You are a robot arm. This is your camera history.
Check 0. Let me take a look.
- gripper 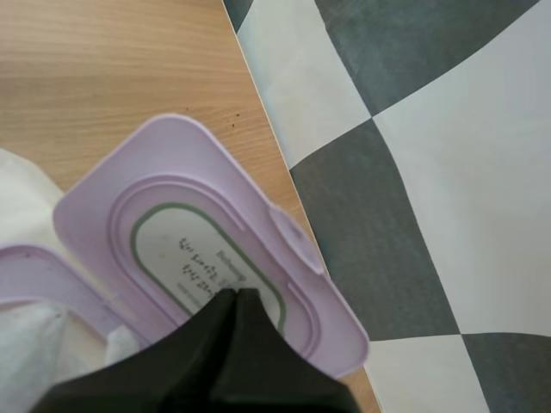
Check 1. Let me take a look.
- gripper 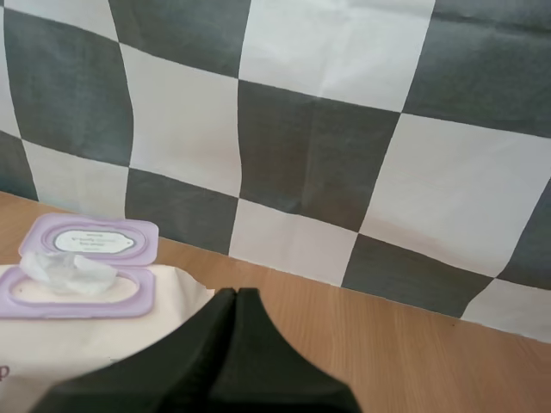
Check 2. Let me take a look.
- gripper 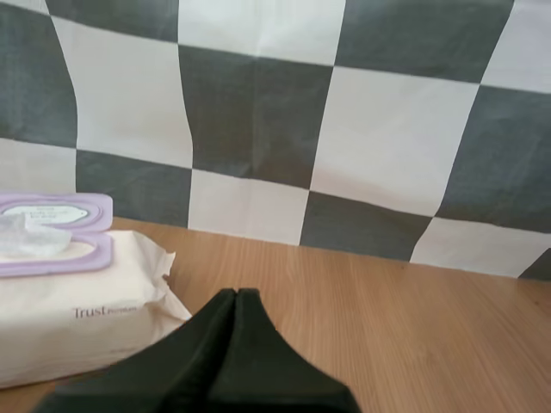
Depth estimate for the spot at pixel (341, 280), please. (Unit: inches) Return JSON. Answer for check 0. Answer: {"estimate_in": 10.8}
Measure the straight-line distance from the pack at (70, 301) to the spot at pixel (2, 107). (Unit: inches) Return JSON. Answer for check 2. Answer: {"estimate_in": 13.1}
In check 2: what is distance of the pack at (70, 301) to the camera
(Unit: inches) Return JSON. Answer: {"estimate_in": 9.0}
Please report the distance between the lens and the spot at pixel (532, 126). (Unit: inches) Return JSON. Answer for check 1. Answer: {"estimate_in": 11.8}
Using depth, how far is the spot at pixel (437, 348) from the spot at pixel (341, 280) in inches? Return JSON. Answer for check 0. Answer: {"estimate_in": 3.3}
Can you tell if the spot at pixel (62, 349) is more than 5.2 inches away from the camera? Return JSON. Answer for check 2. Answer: {"estimate": true}
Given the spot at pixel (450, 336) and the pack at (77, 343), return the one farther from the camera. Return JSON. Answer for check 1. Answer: {"estimate": "spot at pixel (450, 336)"}
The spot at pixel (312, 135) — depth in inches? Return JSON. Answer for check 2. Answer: {"estimate_in": 14.8}
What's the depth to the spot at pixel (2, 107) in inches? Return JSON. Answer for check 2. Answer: {"estimate_in": 16.3}
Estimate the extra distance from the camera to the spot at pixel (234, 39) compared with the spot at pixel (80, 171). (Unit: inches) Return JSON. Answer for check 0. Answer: {"estimate_in": 4.5}
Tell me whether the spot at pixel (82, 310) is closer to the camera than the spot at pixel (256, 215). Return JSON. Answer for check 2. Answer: {"estimate": true}
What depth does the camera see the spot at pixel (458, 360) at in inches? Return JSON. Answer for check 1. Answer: {"estimate_in": 14.6}
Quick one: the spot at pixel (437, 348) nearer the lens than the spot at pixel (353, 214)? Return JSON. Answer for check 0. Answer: {"estimate": true}
